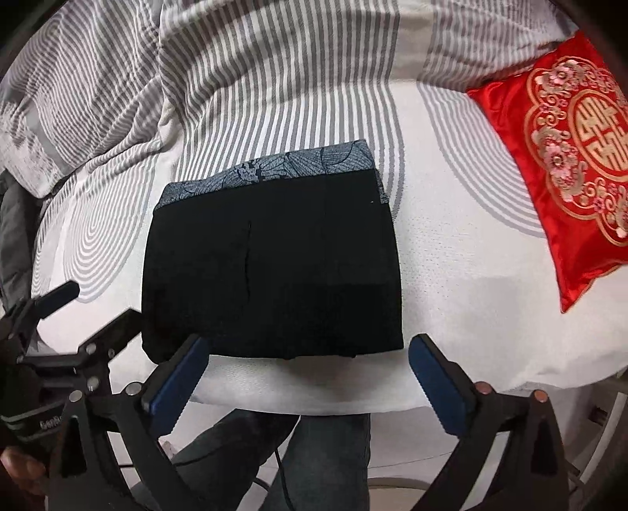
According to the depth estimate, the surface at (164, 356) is 0.226 meters from the camera.
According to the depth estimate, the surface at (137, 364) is 0.300 meters from the camera.
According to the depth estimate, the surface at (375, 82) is 0.305 meters from the camera.
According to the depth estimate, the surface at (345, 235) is 0.192 meters from the camera.
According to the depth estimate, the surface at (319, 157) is 0.205 meters from the camera.
